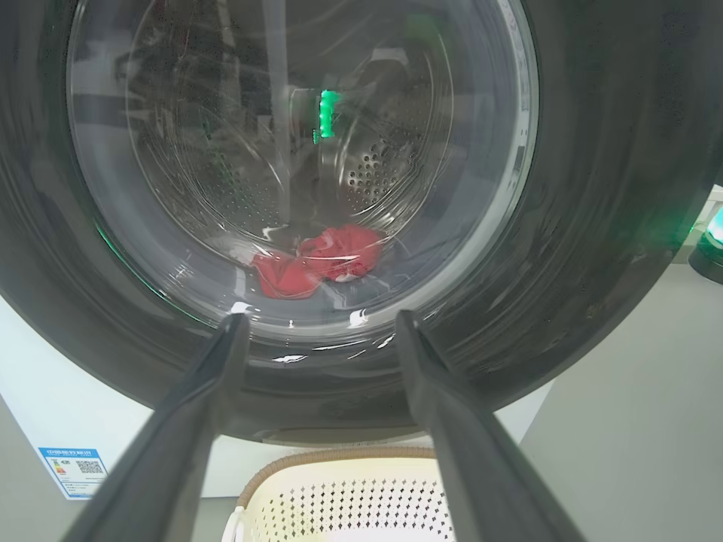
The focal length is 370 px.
Query: Report the depth value at the spot at 23,59. Reply in plain English.
Result: I'd estimate 19.3 cm.
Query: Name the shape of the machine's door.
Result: Round
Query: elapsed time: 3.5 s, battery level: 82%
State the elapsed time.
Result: The elapsed time is 3.5 seconds.
Query: What distance separates the washing machine at 27,392 from the camera? Reply in plain English.
Result: Close to 32.4 cm.
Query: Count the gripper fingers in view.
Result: Two fingers
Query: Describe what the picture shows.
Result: A gripper is in front of a white front-loading washing machine with red cloth visible inside its drum, and a cream basket sits below.
Query: What's the depth to the spot at 301,487? Reply in plain English.
Result: 41.7 cm, roughly.
